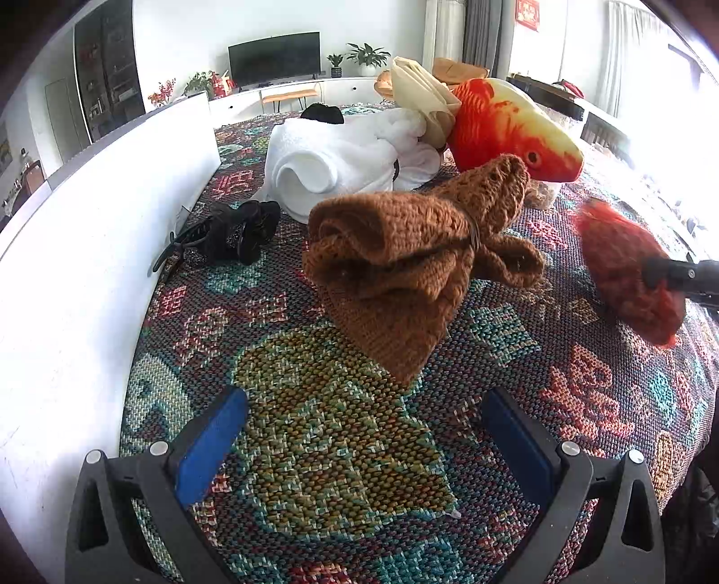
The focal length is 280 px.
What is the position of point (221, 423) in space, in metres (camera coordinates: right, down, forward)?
(-0.052, 0.042, 0.086)

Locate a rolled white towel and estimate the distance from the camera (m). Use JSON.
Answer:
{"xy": [324, 166], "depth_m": 0.137}

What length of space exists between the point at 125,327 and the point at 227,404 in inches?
3.50

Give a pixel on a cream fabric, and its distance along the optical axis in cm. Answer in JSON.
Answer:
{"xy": [427, 99], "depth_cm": 15.6}

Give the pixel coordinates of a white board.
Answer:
[113,189]

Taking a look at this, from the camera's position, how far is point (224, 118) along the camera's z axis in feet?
6.354

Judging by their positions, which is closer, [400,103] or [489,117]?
[489,117]

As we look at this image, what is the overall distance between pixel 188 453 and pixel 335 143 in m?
0.174

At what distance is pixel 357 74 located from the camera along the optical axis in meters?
2.030

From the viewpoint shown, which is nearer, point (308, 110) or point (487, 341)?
point (487, 341)

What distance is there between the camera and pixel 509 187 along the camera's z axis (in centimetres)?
9.2

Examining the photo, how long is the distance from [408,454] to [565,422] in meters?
0.082

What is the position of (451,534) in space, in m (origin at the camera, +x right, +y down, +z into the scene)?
(0.034, 0.088, 0.078)

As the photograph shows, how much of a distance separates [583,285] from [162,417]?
0.281 m

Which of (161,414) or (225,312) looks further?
(225,312)

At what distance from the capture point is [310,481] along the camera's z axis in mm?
93

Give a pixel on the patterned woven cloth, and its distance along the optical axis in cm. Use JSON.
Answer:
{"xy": [342, 449], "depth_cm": 10.1}

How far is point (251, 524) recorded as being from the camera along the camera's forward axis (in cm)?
7.8

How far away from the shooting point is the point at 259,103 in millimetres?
1939

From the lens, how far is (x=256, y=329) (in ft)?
0.447

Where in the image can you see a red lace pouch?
(625, 270)

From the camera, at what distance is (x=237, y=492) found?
0.283ft
